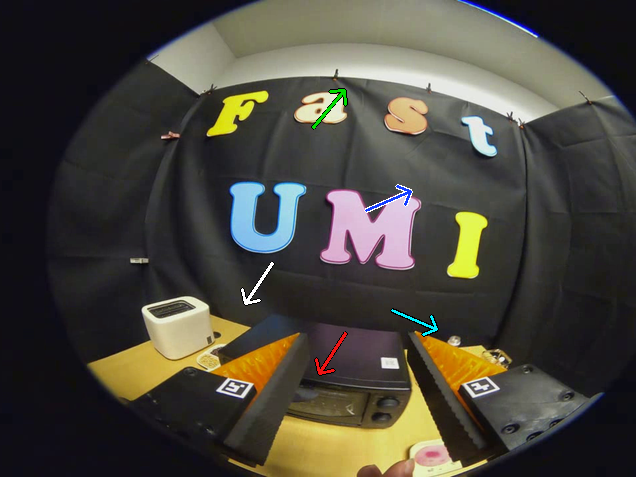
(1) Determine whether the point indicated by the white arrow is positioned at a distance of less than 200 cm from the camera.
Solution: Yes
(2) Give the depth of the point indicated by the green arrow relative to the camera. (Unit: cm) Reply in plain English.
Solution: I'd say 79.1 cm.
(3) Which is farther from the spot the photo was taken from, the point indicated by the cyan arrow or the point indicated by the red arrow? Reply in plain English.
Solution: My answer is the point indicated by the cyan arrow.
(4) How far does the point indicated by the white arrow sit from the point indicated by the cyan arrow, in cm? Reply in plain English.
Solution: approx 84.2 cm
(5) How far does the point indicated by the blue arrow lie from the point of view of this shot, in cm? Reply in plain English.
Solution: 76.6 cm from the camera.
